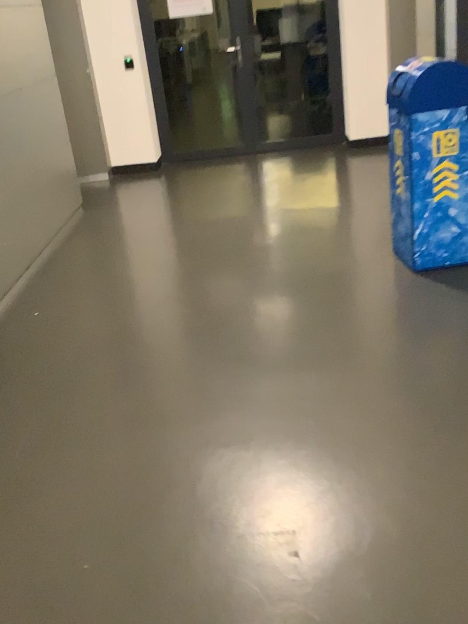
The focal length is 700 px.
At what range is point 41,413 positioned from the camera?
285 cm

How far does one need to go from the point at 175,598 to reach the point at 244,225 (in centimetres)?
312

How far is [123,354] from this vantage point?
127 inches

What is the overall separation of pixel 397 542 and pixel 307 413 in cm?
71

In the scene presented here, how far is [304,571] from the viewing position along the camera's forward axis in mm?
1927

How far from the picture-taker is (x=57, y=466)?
2511 millimetres

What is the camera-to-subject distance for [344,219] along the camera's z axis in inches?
180

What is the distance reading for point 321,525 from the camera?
2.07 metres

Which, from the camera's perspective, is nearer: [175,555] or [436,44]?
[175,555]

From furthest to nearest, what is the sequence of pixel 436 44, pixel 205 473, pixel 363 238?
1. pixel 436 44
2. pixel 363 238
3. pixel 205 473

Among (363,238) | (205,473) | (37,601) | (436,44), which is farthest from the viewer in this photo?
(436,44)

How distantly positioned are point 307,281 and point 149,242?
4.44 ft

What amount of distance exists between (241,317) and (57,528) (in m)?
1.48

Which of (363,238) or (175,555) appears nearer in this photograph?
(175,555)

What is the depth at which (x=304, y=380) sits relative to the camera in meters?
2.82

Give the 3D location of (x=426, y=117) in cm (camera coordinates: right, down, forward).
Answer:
(95, -96, 335)

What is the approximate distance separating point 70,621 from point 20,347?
1.80 m

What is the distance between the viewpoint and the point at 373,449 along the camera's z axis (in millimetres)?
2353

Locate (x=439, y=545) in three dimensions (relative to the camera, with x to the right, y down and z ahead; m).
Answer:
(0.56, 0.63, 1.94)

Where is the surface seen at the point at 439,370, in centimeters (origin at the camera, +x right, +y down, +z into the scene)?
(81, 23, 274)

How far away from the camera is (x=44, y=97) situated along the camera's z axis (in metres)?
4.82

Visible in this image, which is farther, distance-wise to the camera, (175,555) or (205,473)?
(205,473)

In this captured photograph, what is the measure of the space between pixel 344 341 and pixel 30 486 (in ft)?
4.65
